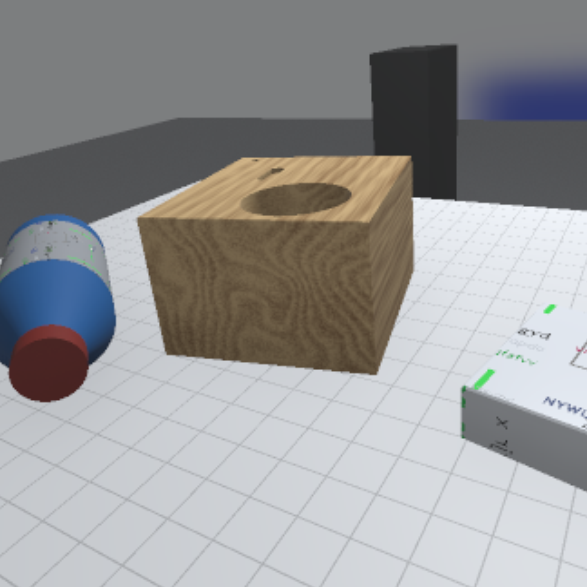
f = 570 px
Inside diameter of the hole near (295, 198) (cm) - 5.5 cm
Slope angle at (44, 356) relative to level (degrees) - 90°
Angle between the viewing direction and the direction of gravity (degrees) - 64°
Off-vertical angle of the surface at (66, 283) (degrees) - 51°
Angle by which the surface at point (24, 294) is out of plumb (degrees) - 58°
